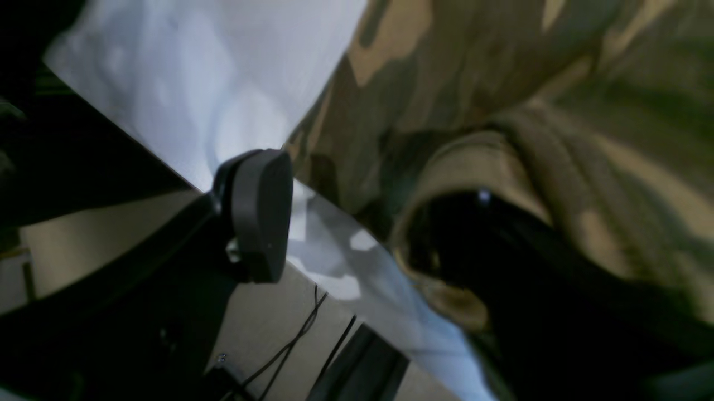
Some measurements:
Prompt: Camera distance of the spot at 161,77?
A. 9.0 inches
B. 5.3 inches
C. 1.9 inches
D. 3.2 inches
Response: A

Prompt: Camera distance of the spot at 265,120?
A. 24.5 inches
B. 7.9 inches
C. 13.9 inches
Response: B

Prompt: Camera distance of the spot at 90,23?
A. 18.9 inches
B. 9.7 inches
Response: B

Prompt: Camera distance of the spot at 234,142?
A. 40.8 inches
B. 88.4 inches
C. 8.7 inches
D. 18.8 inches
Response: C

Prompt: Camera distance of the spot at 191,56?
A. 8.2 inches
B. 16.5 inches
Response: A

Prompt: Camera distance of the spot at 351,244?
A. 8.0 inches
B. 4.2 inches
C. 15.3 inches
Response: A

